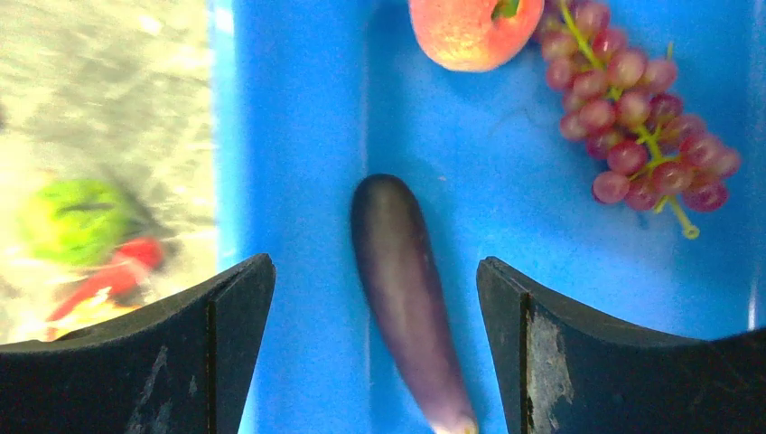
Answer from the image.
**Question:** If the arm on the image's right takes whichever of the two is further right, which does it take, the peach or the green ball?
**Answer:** the peach

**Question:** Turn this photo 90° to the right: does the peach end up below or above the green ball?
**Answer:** below

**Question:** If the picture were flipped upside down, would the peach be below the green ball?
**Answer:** yes

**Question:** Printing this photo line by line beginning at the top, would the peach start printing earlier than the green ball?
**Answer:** yes

